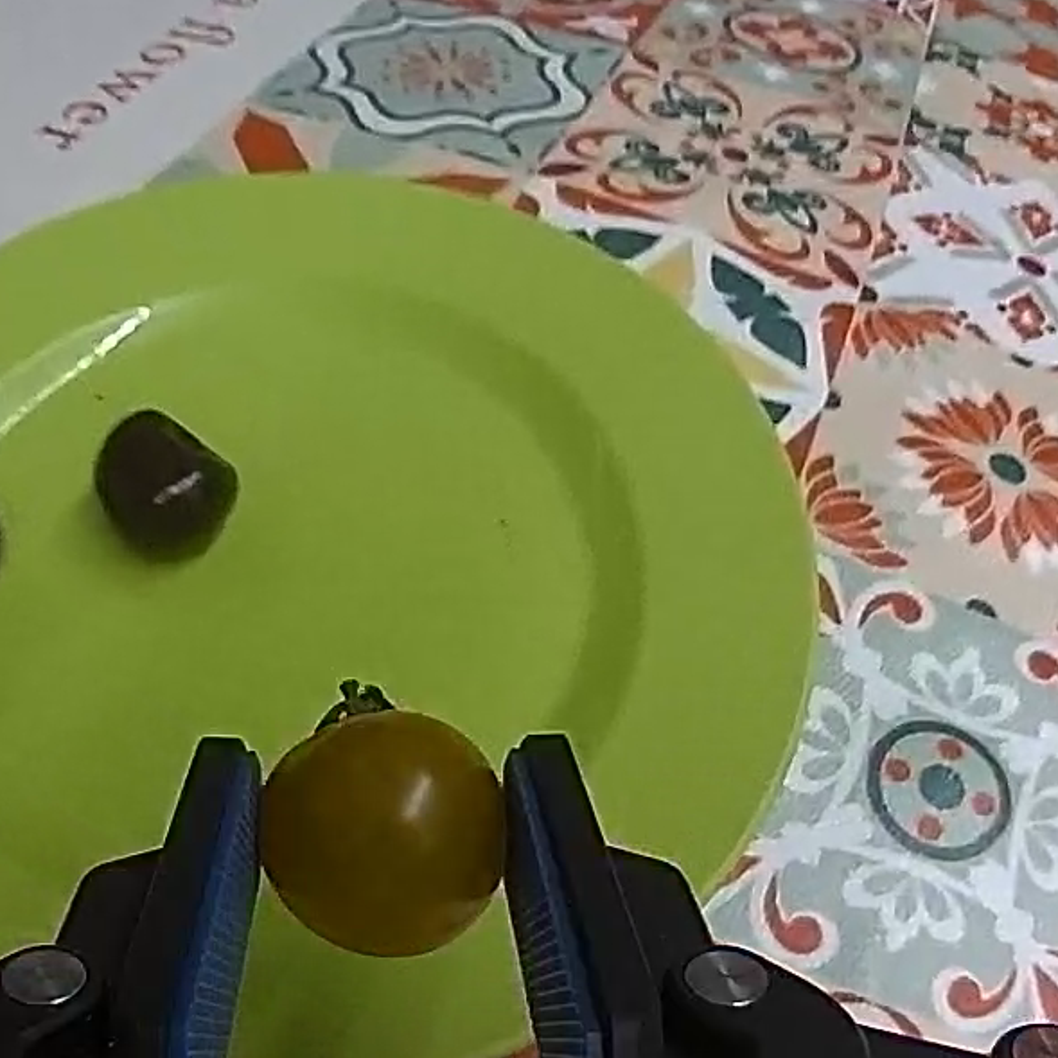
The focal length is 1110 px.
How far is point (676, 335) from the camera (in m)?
0.241
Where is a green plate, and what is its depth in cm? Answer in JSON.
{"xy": [546, 383], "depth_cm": 24.4}
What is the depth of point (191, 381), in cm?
25.4
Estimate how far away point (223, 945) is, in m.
0.093
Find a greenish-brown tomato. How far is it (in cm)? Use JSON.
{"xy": [381, 834], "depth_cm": 11.0}
